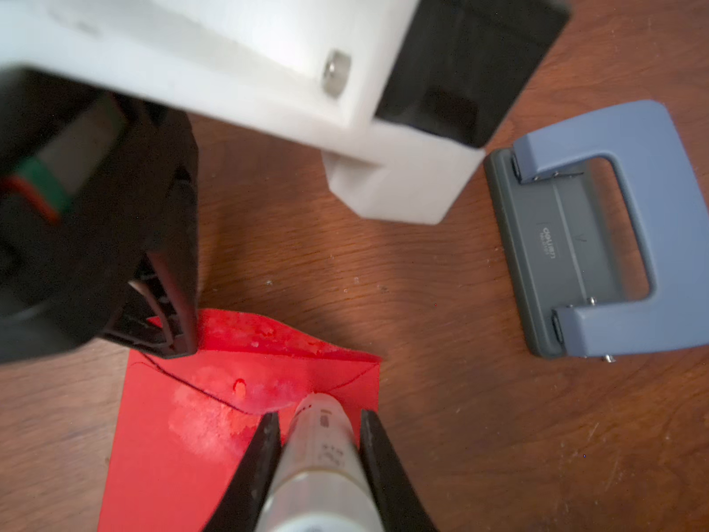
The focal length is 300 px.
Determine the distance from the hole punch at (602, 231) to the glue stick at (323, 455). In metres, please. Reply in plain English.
The actual distance between the hole punch at (602, 231) and the glue stick at (323, 455) is close to 0.180 metres.
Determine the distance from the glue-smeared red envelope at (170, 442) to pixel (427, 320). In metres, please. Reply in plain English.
The actual distance between the glue-smeared red envelope at (170, 442) and pixel (427, 320) is close to 0.125 metres.
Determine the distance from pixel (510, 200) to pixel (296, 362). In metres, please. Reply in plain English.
The actual distance between pixel (510, 200) and pixel (296, 362) is close to 0.136 metres.
